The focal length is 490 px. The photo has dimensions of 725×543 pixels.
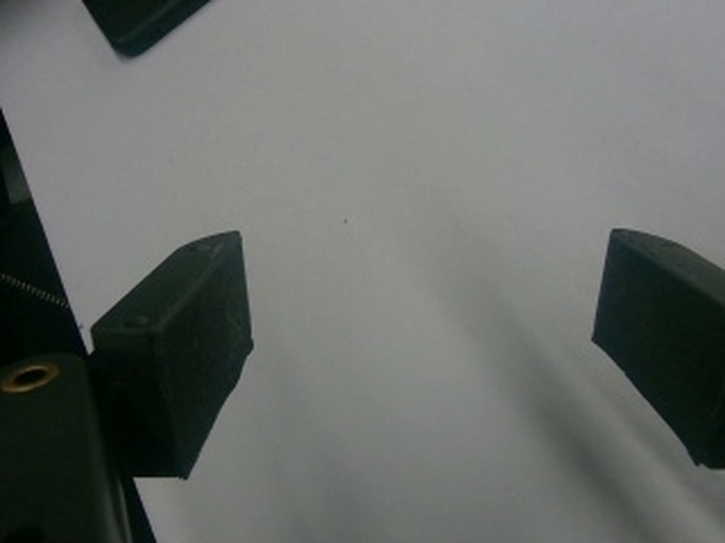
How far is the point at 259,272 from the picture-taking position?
0.19m

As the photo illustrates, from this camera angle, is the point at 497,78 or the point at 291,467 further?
the point at 497,78

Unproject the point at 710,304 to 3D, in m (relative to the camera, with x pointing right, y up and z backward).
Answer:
(0.052, -0.005, -0.071)

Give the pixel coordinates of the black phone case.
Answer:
(141, 21)

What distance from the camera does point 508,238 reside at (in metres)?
0.16

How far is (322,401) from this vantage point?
16.2 centimetres

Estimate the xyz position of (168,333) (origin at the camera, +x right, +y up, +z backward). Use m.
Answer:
(-0.028, -0.009, -0.072)

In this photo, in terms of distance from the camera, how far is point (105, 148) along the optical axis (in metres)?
0.25

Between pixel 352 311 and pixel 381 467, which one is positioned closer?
pixel 381 467

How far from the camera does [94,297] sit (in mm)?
211

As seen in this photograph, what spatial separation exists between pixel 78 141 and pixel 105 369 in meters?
0.23

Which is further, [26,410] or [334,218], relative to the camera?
[334,218]

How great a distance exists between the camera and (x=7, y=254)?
26.1 centimetres

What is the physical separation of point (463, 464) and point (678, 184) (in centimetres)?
11.0

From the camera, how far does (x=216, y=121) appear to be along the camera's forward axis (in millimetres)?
229

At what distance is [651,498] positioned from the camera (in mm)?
122

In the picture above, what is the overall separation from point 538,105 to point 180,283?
148mm

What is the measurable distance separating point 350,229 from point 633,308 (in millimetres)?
111
